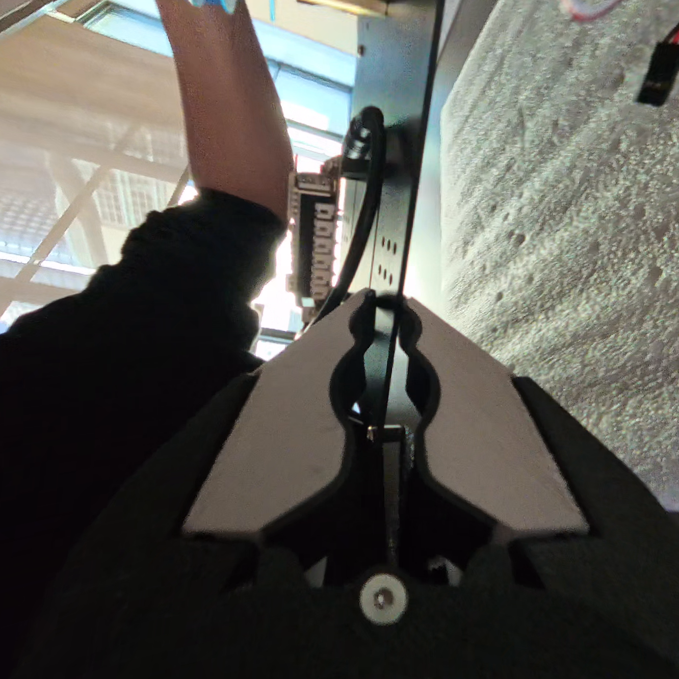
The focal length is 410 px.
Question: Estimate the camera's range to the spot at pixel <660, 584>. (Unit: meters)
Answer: I'd say 0.051 m.

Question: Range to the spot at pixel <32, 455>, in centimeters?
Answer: Depth: 26.7 cm.

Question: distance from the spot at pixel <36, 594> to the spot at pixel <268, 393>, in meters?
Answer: Looks like 0.238 m.

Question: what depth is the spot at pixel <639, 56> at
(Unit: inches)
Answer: It's 4.7 in away.

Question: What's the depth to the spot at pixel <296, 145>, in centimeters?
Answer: Around 374.8 cm.

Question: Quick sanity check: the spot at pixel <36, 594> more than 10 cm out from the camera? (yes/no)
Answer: Yes

